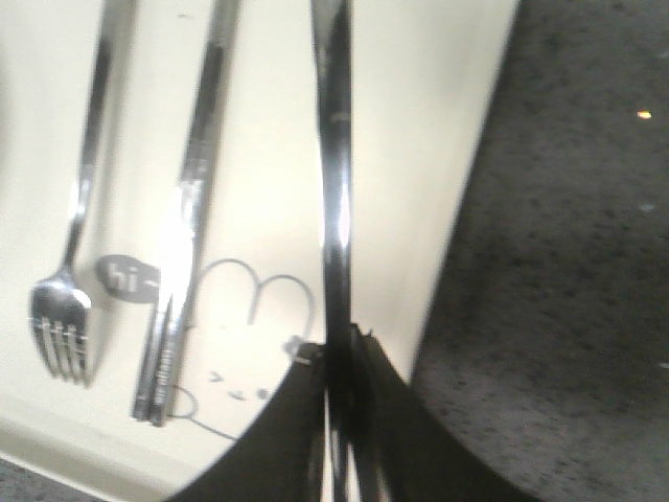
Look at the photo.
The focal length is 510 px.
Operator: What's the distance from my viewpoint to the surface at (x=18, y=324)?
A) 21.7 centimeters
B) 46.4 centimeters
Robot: A)
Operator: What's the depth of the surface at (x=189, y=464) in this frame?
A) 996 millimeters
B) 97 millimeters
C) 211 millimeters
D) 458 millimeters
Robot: C)
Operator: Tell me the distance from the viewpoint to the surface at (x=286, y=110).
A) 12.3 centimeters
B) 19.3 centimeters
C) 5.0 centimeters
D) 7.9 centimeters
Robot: B)
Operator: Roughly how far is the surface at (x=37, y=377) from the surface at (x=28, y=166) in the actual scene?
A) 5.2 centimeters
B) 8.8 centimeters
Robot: B)
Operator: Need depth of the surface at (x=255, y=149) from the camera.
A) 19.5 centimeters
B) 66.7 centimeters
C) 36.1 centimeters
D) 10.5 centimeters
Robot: A)
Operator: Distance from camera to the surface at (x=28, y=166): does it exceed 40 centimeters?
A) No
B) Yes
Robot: A)
